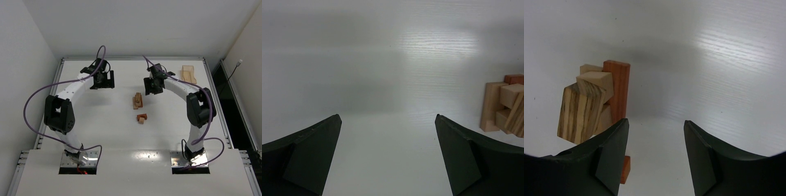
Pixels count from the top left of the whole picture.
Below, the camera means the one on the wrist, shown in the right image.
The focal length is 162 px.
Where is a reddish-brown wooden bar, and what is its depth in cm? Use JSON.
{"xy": [617, 87], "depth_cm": 20.4}
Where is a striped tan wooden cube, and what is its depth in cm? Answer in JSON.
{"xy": [581, 112], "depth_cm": 15.5}
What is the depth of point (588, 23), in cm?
19.3
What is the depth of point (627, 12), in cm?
18.3
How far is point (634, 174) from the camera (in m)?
0.277
